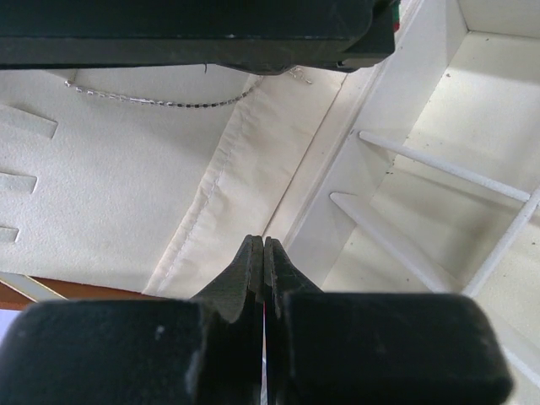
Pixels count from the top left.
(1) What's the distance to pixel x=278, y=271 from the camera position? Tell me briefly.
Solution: Estimated at 10.1 cm.
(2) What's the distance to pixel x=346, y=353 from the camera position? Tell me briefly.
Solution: Estimated at 3.1 cm.
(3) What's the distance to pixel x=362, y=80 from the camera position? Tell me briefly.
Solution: Estimated at 17.1 cm.
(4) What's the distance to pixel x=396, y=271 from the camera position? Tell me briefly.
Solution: Estimated at 19.9 cm.
